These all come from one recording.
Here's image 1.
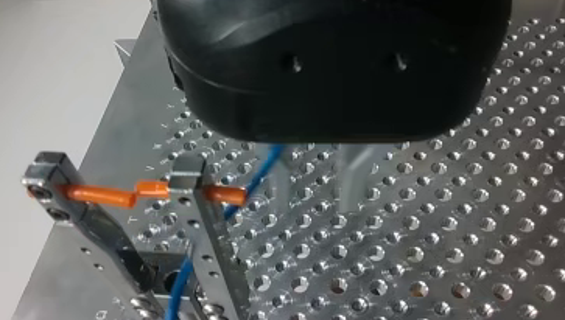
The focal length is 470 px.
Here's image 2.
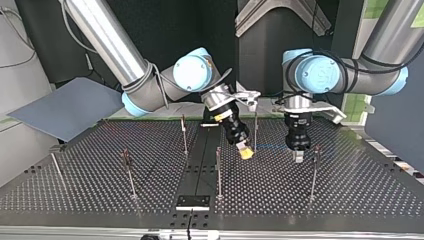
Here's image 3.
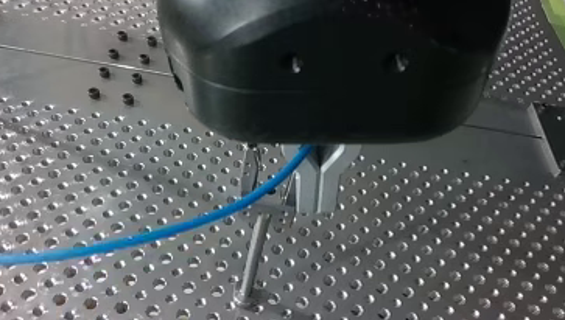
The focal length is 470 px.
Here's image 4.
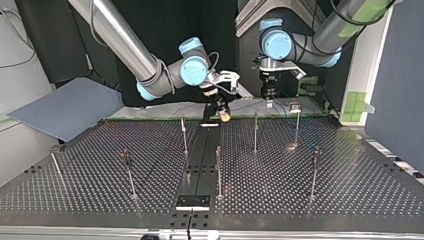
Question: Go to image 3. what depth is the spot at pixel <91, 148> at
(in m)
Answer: 0.392 metres.

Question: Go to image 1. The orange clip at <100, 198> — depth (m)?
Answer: 0.083 metres.

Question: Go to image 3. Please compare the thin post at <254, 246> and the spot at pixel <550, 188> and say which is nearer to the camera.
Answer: The thin post at <254, 246>.

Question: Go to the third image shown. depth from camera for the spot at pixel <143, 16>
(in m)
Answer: 0.524 metres.

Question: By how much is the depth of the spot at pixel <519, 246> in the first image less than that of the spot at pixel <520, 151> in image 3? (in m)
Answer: 0.230 metres.

